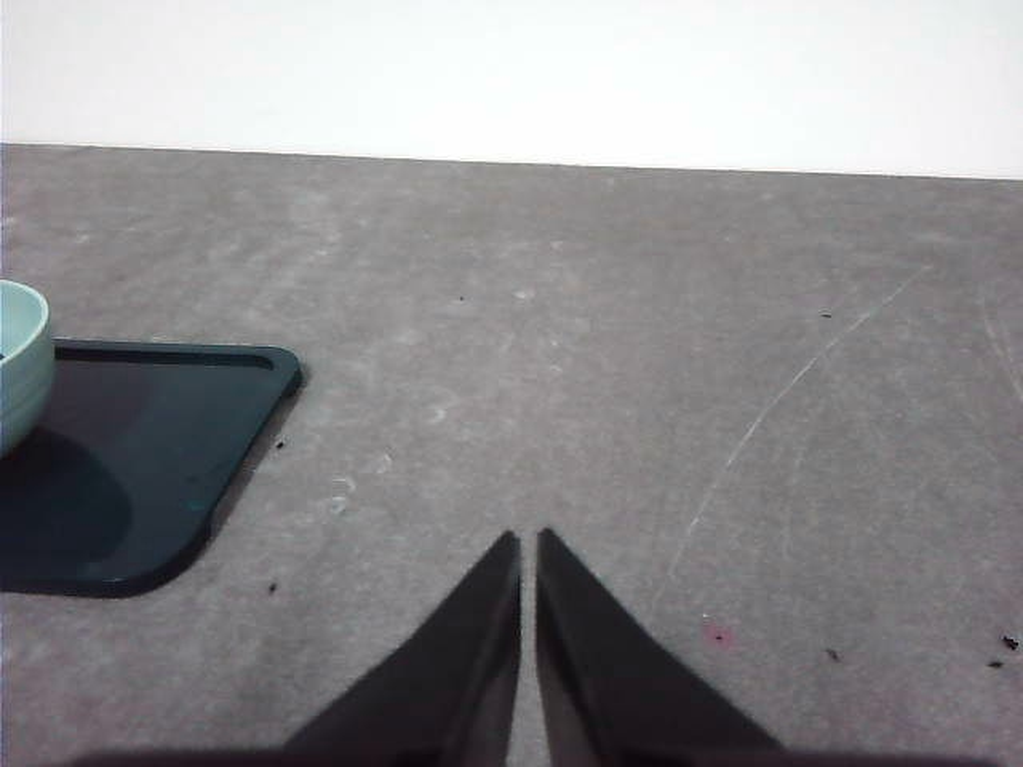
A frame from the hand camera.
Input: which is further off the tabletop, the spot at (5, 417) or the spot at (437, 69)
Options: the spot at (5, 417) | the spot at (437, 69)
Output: the spot at (437, 69)
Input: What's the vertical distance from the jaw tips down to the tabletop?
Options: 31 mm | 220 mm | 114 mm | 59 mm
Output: 114 mm
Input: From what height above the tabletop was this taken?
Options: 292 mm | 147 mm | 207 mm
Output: 207 mm
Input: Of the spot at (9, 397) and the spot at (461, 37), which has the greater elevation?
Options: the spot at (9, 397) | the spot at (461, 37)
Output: the spot at (461, 37)
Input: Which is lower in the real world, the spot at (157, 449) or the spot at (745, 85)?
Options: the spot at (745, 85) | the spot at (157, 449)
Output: the spot at (157, 449)
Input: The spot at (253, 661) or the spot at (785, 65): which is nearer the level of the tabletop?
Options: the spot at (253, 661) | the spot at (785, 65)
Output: the spot at (253, 661)
